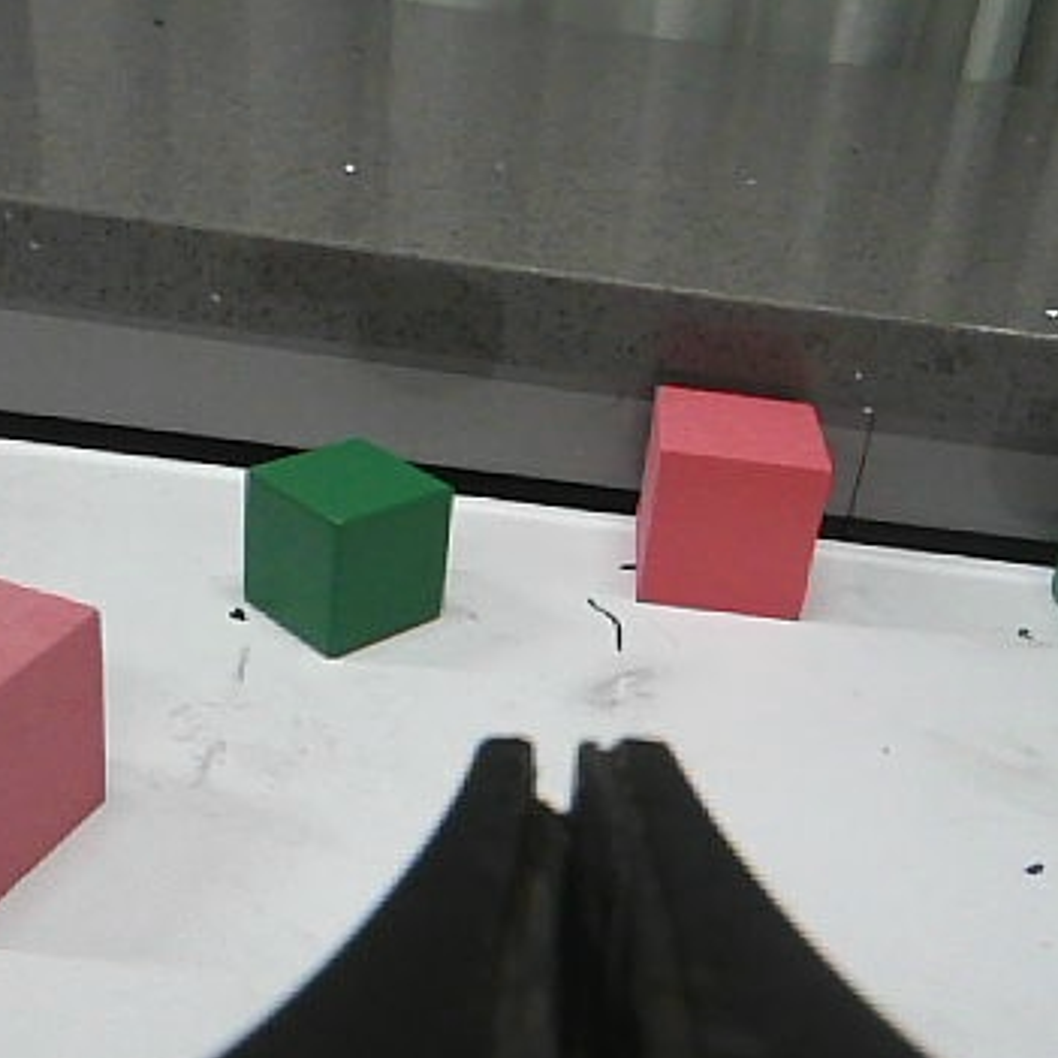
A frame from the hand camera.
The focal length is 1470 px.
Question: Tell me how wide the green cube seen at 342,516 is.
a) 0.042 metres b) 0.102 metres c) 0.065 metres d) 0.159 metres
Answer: c) 0.065 metres

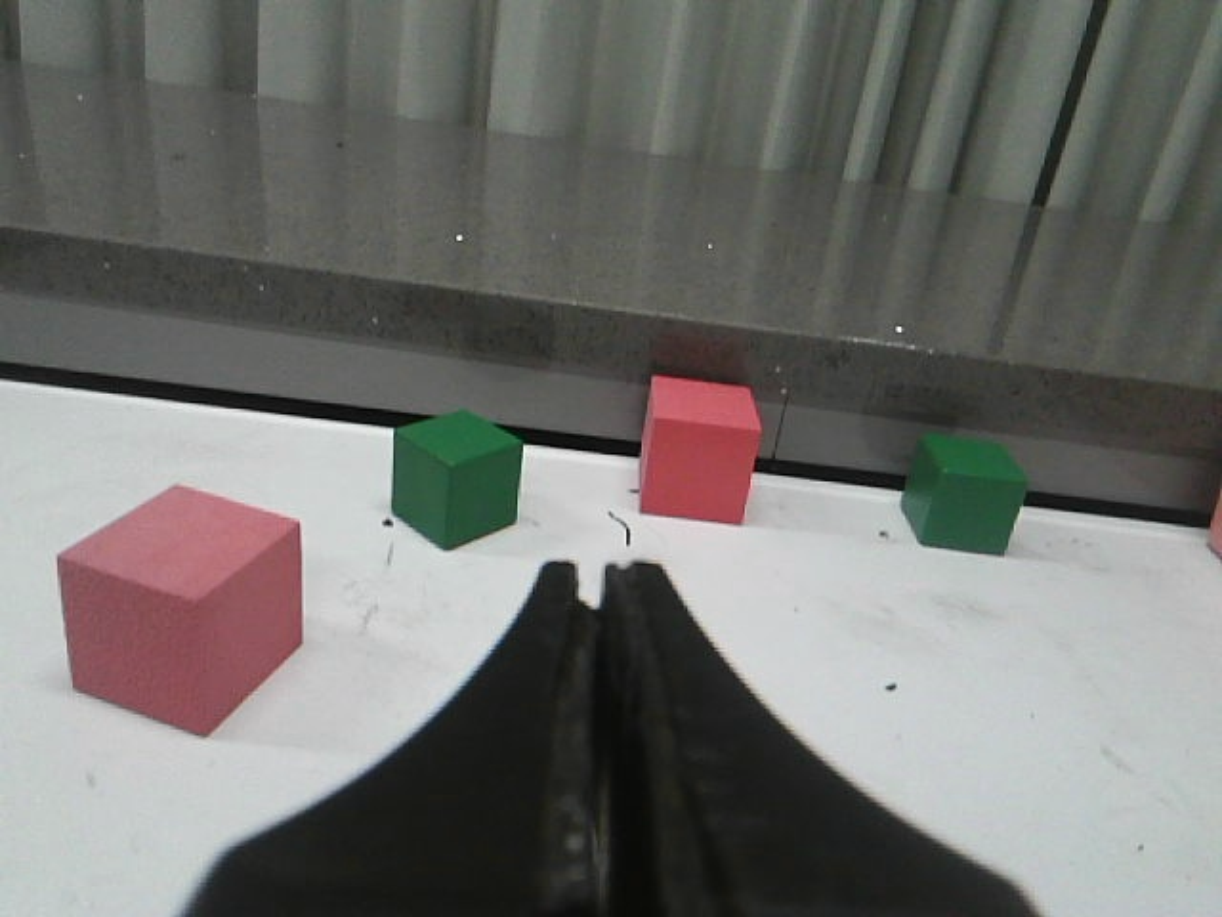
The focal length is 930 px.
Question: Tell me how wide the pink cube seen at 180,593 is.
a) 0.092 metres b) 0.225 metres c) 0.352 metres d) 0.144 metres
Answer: a) 0.092 metres

